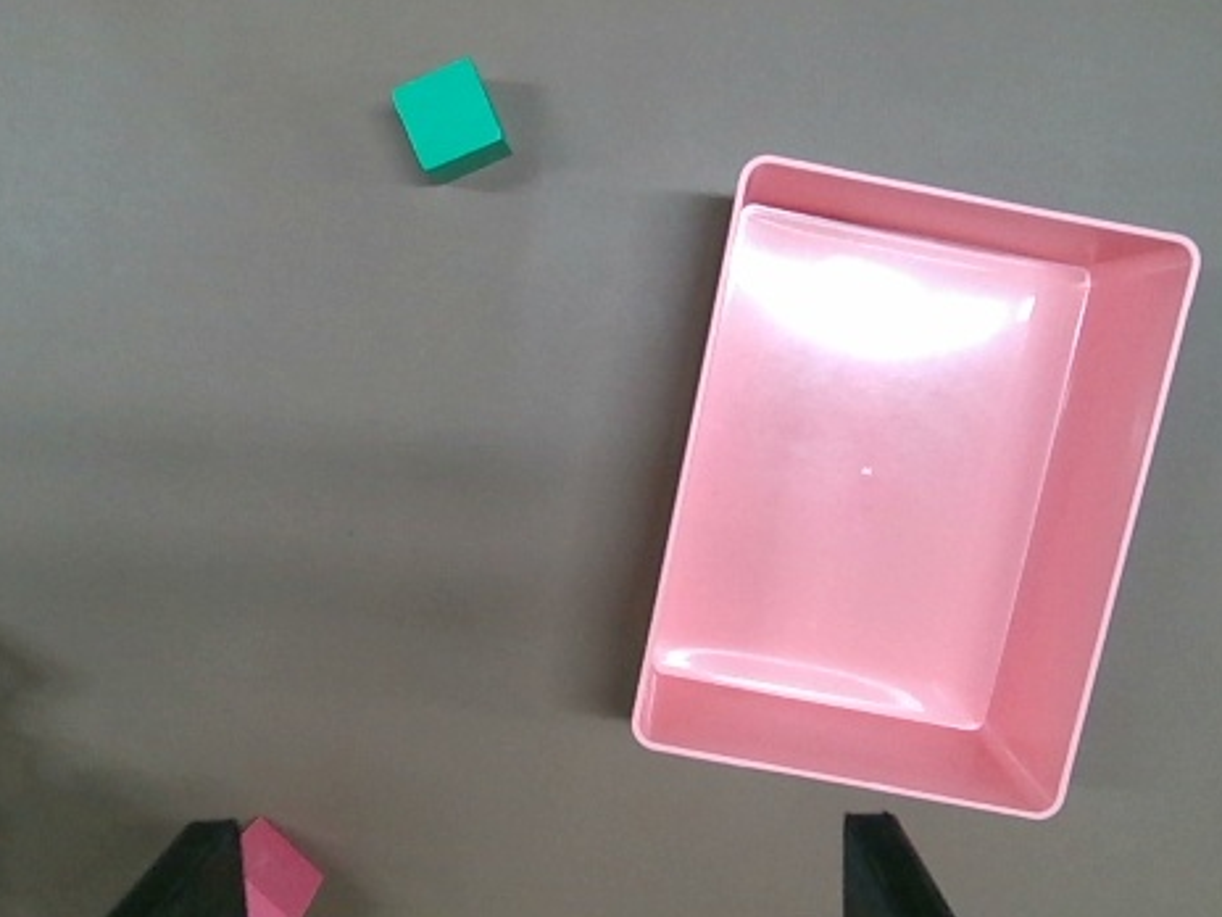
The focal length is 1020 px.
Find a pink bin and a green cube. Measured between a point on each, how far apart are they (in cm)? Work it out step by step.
Pink bin: at (941, 364), depth ≈ 62.4 cm
Green cube: at (456, 133), depth ≈ 56.5 cm
Difference in the image plane ≈ 31.3 cm
Depth difference = 62.4 - 56.5 = 5.9 cm
Total distance = sqrt(difference in the image plane^2 + depth difference^2) = sqrt(31.3^2 + 5.9^2) = 31.9 cm
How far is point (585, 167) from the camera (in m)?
0.62
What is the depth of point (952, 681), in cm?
65.3
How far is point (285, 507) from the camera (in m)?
0.65
